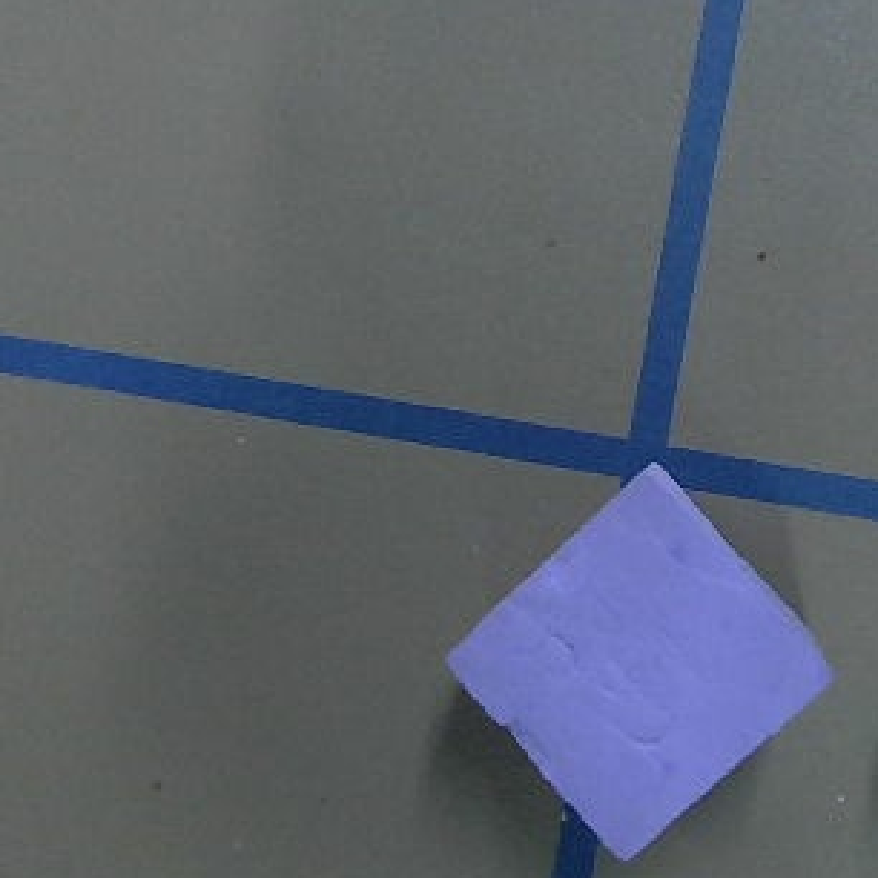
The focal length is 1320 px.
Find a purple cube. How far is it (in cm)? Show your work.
Position in the image: (641, 664)
Edge pixels: (534, 761), (748, 566)
Apparent size = sqrt((748 - 534)^2 + (761 - 566)^2) = 290 px
Actual size ≈ 6.1 cm
Depth = focal length * actual size / apparent size = 1320 * 6.1 / 290 = 27.8 cm
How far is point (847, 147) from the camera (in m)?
0.340
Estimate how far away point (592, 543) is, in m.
0.282
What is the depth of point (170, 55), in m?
0.345
